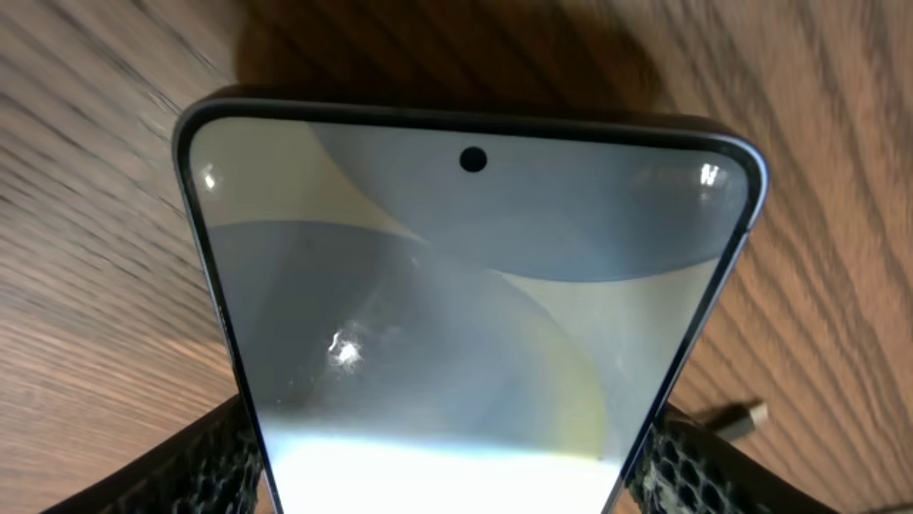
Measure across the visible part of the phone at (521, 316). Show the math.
Physical size ≈ 7.5 cm
Edges: (212, 299), (701, 327)
Size in the image = √((701 - 212)² + (327 - 299)²) = 490 px
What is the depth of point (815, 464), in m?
0.218
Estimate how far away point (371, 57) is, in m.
0.068
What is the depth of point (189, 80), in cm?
6.8
